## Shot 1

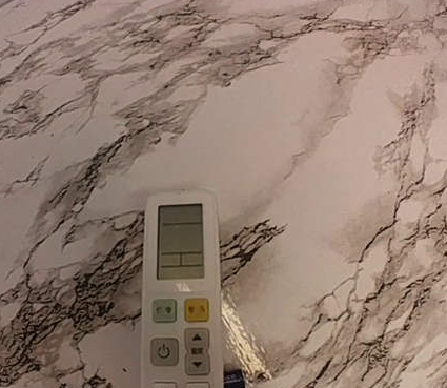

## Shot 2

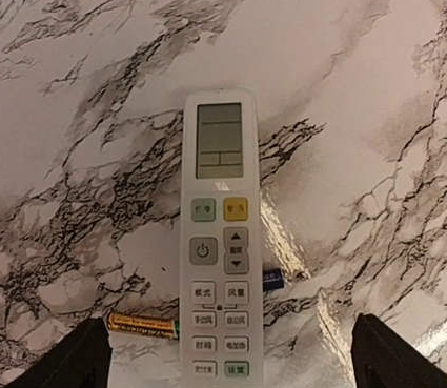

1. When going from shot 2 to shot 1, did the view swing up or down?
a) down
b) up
b) up
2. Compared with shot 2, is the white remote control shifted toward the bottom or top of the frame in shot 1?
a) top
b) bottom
b) bottom
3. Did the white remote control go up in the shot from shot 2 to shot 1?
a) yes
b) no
b) no
